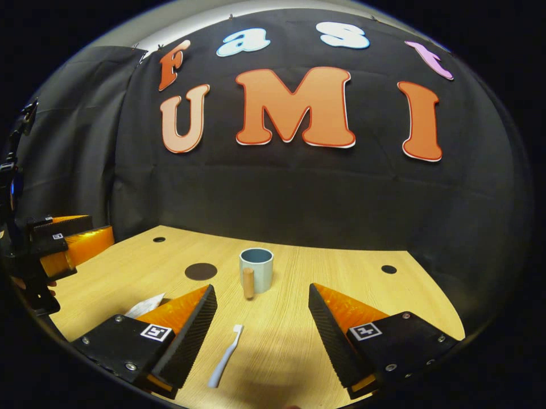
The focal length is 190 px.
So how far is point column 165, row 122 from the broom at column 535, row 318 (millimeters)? not in view
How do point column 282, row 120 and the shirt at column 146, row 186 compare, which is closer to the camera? not in the image
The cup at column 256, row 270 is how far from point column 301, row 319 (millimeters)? roughly 150 millimeters
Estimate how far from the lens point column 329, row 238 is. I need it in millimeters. roughly 577 millimeters
